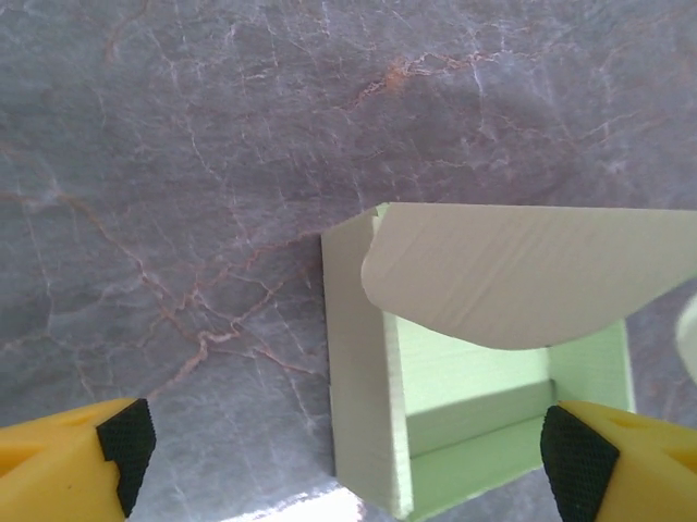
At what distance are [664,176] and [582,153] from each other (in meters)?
0.123

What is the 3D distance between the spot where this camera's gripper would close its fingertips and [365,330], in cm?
5.7

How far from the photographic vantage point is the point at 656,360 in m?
0.315

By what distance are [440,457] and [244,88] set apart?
0.176m

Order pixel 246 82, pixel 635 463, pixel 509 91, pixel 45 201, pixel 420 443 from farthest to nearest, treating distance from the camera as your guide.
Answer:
pixel 509 91
pixel 420 443
pixel 246 82
pixel 45 201
pixel 635 463

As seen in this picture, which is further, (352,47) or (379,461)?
(352,47)

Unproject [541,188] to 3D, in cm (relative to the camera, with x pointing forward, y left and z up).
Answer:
(26.3, -12.3, 4.5)

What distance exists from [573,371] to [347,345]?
14.5 centimetres

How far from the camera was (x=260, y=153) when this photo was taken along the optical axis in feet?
0.555

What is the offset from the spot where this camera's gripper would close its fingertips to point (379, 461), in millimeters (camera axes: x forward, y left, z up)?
(49, -11, -32)

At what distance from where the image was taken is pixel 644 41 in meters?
0.363

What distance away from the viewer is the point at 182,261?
0.150m

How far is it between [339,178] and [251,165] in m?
0.040

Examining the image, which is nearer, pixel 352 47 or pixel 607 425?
pixel 607 425

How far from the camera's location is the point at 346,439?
16.3 centimetres

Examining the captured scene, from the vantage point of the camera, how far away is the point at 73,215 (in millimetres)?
134

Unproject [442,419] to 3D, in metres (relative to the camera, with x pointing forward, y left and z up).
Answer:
(0.200, -0.047, -0.074)

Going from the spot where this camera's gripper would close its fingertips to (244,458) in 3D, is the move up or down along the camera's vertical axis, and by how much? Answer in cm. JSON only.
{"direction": "down", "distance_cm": 3.6}

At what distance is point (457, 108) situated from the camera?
0.232 metres

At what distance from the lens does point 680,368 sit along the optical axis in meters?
0.332

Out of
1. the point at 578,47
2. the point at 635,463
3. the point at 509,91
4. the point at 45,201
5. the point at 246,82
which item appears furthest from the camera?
the point at 578,47

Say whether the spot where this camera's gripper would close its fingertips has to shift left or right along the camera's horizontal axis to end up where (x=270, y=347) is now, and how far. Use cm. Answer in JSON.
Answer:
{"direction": "left", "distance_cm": 2.9}

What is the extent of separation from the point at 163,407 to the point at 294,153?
107 mm

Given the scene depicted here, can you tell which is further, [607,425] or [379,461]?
[379,461]

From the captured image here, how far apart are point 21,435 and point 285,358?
0.099 m

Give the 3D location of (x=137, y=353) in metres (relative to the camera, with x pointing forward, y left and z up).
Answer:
(0.139, 0.067, -0.030)

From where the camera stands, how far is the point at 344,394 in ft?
0.534
